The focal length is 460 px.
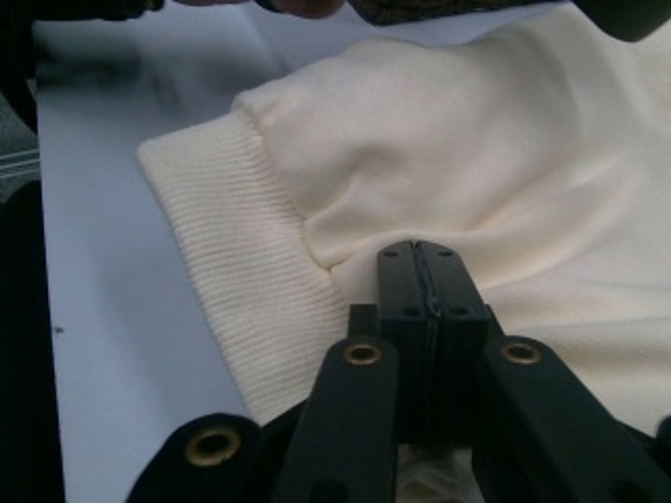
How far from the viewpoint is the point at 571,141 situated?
15.9cm

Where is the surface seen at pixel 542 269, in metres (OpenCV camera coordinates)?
(0.064, 0.006, 0.135)

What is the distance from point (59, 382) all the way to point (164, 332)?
0.092 feet

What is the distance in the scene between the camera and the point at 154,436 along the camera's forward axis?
0.118 meters

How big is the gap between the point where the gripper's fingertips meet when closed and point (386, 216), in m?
0.026

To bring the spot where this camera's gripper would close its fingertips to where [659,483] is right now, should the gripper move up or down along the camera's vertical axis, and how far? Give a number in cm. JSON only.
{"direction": "down", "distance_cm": 1.7}

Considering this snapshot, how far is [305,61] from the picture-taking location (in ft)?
0.762

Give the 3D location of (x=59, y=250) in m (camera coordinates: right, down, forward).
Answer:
(-0.089, 0.000, 0.156)

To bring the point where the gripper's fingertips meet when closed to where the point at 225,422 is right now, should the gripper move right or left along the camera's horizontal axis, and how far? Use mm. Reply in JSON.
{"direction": "left", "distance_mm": 32}

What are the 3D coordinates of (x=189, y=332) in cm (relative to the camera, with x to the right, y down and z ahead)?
(-4.2, 2.4, 13.7)

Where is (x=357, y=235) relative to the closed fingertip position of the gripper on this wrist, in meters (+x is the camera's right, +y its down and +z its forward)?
(-0.012, -0.011, 0.016)

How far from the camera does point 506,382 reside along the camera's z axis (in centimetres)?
6.2

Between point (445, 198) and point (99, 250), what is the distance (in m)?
0.114

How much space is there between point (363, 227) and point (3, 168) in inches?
51.10

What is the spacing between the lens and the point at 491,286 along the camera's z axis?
0.130 meters

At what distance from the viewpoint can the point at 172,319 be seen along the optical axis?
0.140 meters

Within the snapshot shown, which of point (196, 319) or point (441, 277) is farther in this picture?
point (196, 319)

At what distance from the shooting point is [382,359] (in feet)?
0.222

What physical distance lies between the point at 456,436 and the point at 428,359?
0.58 inches

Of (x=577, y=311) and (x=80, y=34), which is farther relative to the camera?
(x=80, y=34)

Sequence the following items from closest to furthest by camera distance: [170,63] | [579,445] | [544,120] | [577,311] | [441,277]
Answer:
[579,445] < [441,277] < [577,311] < [544,120] < [170,63]

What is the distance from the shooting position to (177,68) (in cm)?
22.7

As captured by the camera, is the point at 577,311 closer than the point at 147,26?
Yes

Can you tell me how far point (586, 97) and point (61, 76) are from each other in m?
0.229

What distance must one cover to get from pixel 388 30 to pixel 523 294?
192mm

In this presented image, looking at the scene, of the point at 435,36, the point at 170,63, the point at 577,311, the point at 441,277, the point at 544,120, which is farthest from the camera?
the point at 435,36

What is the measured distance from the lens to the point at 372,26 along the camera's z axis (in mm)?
257
